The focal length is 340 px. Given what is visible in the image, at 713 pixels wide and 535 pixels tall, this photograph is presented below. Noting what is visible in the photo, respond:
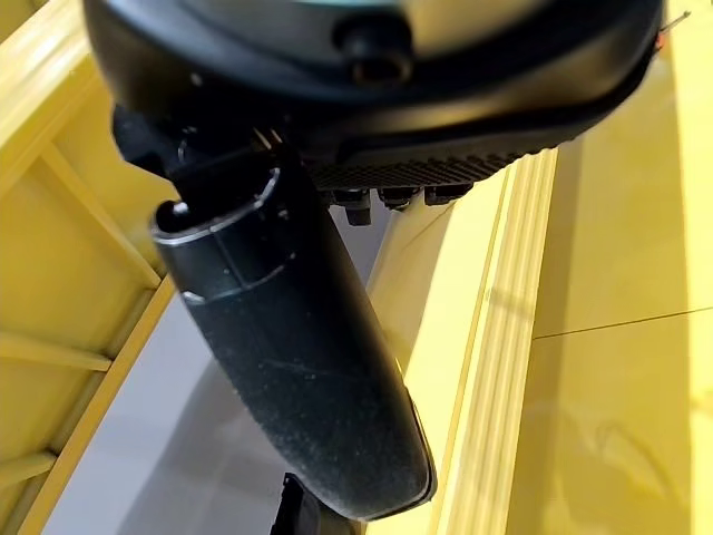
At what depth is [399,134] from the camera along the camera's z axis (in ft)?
0.192

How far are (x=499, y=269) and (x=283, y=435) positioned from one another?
25.1cm

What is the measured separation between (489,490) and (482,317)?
0.118 metres

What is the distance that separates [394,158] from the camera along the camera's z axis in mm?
66

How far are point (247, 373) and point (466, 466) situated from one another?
0.701ft

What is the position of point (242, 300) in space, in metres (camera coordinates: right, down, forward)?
(-0.019, 0.004, 0.056)

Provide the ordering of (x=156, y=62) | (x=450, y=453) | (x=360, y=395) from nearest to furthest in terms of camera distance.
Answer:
(x=156, y=62)
(x=360, y=395)
(x=450, y=453)

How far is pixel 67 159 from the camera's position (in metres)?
0.252

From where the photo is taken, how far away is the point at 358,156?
0.209 feet

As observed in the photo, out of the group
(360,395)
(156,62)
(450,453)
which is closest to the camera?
(156,62)

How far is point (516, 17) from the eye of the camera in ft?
0.154

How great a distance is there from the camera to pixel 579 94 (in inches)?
2.13

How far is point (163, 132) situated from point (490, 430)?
25.4cm

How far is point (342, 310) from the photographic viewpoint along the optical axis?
0.064 meters

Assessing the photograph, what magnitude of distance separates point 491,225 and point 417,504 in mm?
264

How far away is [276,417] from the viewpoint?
0.067 m

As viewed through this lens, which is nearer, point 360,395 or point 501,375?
point 360,395

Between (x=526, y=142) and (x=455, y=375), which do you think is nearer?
(x=526, y=142)

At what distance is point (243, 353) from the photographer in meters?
0.061

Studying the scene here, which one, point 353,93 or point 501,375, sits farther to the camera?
point 501,375

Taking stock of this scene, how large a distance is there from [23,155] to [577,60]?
30.7 cm

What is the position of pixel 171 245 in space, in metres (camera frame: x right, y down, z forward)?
(-0.029, -0.005, 0.053)

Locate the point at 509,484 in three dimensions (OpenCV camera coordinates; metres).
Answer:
(0.105, 0.141, 0.226)
